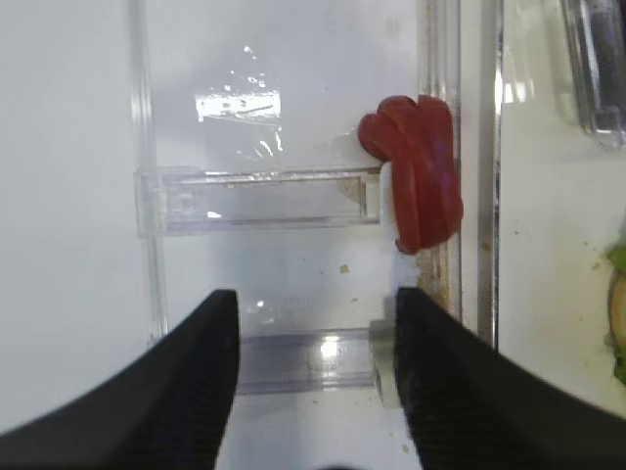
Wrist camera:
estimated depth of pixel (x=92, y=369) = 29.4 cm
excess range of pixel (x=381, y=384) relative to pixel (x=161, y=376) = 17.4 cm
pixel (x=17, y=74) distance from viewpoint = 27.7 cm
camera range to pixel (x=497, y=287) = 28.7 cm
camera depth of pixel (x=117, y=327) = 29.2 cm
